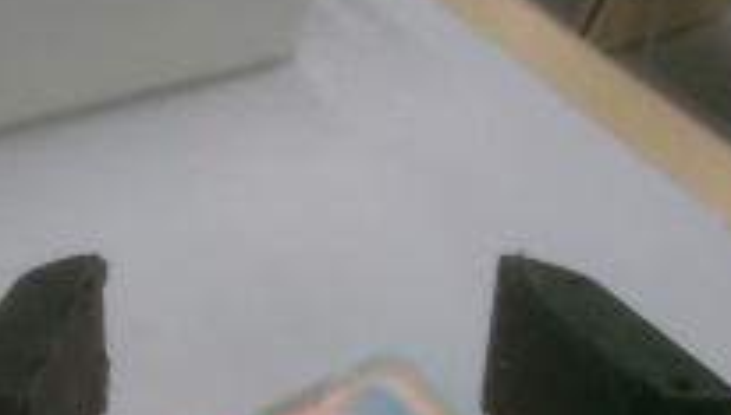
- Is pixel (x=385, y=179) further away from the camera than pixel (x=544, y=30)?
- no
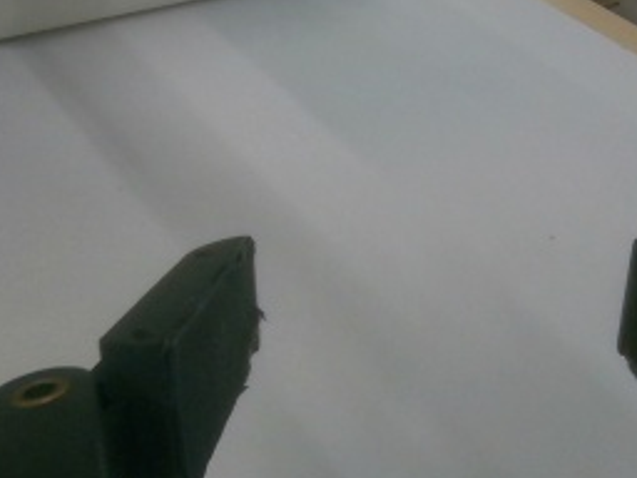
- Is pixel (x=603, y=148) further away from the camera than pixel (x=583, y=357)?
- yes
